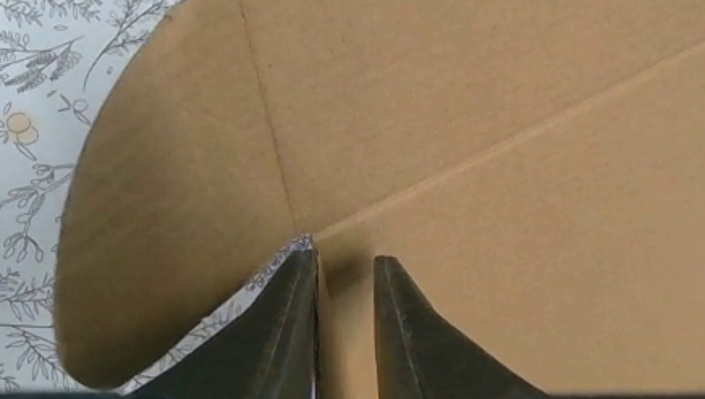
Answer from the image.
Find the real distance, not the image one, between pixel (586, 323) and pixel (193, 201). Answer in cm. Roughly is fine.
~14 cm

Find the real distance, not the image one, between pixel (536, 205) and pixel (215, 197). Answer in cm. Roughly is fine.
~9 cm

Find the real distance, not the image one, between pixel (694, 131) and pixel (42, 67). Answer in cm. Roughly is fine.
~29 cm

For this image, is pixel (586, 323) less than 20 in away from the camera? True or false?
True

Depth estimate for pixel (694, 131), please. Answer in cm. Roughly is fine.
~21 cm

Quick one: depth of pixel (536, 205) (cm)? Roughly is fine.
~19 cm

